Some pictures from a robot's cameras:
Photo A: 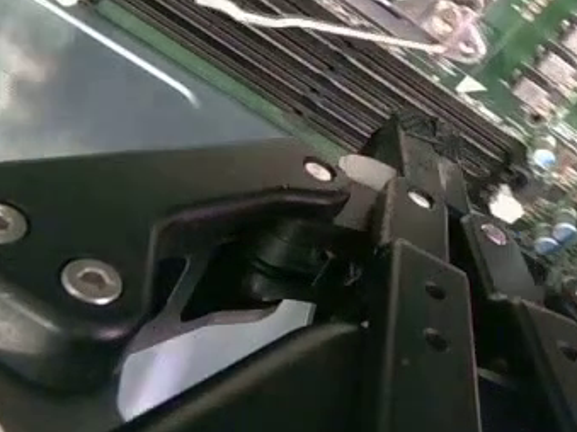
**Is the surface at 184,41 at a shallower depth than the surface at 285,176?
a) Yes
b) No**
b

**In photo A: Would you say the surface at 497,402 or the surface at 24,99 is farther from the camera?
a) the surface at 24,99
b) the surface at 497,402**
a

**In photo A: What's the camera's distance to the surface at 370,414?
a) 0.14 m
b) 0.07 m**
b

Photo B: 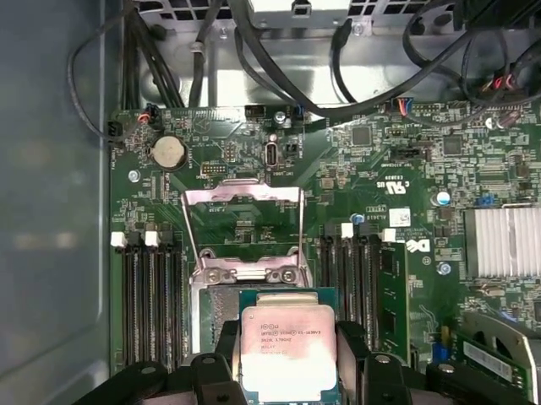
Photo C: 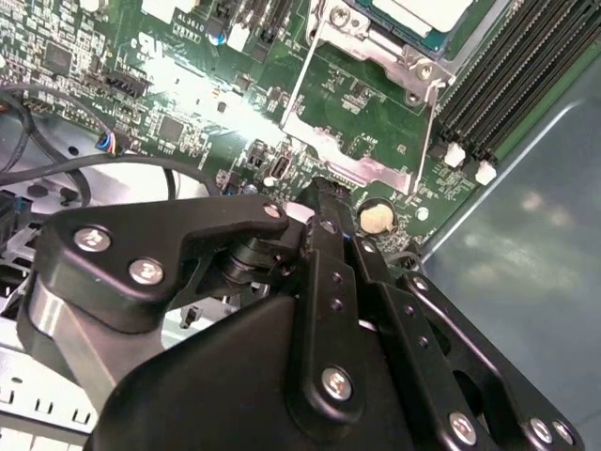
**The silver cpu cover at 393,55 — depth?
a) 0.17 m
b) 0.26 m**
a

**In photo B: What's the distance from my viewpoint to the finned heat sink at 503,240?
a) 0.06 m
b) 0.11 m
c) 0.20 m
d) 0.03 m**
c

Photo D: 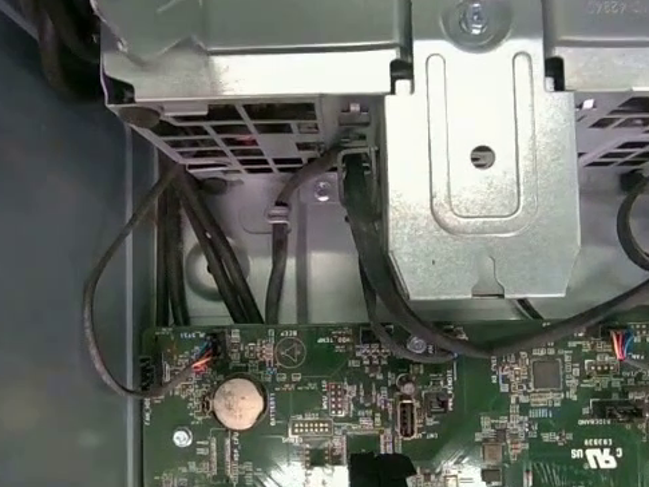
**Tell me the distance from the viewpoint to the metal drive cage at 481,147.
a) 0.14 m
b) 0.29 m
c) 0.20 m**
a

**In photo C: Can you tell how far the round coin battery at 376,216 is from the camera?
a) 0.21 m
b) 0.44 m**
a

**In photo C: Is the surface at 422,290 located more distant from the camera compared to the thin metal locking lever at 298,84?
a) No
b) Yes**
a

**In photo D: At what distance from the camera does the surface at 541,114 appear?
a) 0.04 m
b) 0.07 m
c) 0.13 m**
c

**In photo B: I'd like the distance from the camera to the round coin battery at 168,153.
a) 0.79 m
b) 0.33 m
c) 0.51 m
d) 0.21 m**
d

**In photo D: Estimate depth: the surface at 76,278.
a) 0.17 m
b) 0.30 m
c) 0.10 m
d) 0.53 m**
a

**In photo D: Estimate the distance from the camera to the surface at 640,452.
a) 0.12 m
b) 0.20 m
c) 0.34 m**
b

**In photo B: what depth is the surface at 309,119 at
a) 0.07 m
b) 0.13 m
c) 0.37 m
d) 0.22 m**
d

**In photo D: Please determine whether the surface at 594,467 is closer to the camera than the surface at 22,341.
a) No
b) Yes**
a

